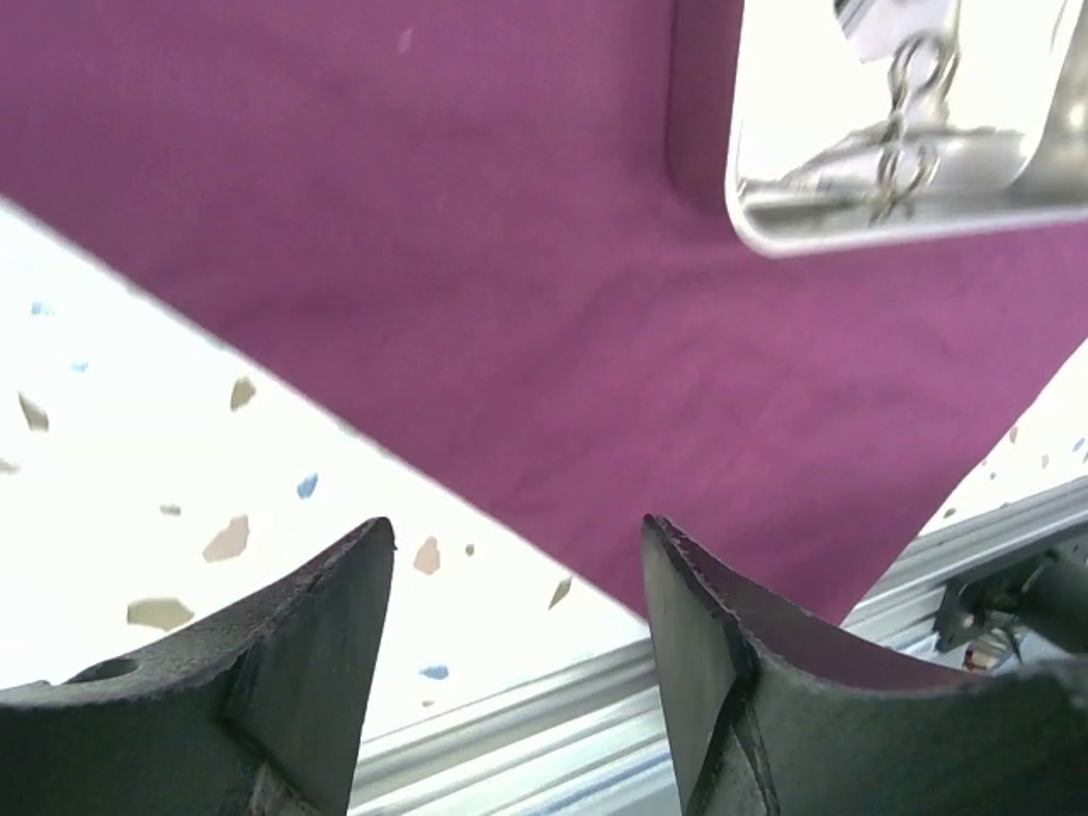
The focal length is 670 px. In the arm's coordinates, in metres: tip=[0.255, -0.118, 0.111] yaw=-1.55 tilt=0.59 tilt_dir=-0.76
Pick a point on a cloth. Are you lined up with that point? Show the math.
Cloth: pixel (410, 199)
Spot straight below the gripper: (406, 373)
Offset right in the picture ≈ 0.006 m
Offset up in the picture ≈ 0.058 m
Picture right, in the arm's axes = (cos(yaw), sin(yaw)) = (cos(-1.55), sin(-1.55)) = (0.021, -1.000)
Picture up, in the arm's axes = (-sin(yaw), cos(yaw)) = (1.000, 0.021)
Move = offset right * picture right + offset up * picture up = 0.006 * (0.021, -1.000) + 0.058 * (1.000, 0.021) = (0.058, -0.005) m
New position = tip + move = (0.255, -0.118) + (0.058, -0.005) = (0.313, -0.123) m
Length of the move = sqrt(0.058^2 + (-0.005)^2) = 0.058 m
Lined up (within 0.02 m)? 0.058 >= 0.02, so no
